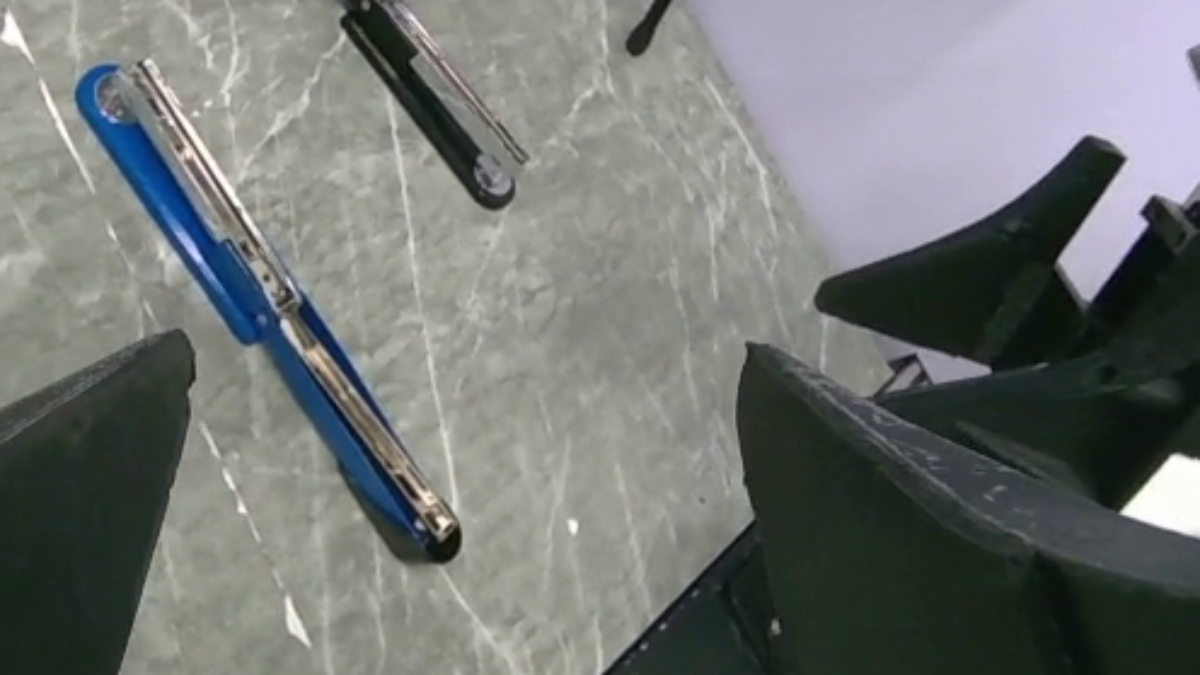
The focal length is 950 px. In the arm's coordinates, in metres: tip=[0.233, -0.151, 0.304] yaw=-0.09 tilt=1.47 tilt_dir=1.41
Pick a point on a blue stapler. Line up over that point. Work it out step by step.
Blue stapler: pixel (127, 102)
Where the gripper would land: (5, 630)
Offset right in the picture ≈ -0.015 m, after correcting for the viewing angle (in raw pixels, the point is right of the landing spot)
Offset up in the picture ≈ 0.231 m
Picture right, in the arm's axes = (cos(yaw), sin(yaw)) = (cos(-0.09), sin(-0.09)) = (0.996, -0.090)
Picture up, in the arm's axes = (-sin(yaw), cos(yaw)) = (0.090, 0.996)
Move = offset right × picture right + offset up × picture up = -0.015 × (0.996, -0.090) + 0.231 × (0.090, 0.996) = (0.006, 0.231) m
Goal = tip + move = (0.233, -0.151) + (0.006, 0.231) = (0.239, 0.080) m
Distance to move = √(0.006² + 0.231²) = 0.231 m
Lined up already (within 0.02 m)? 0.231 ≥ 0.02, so no
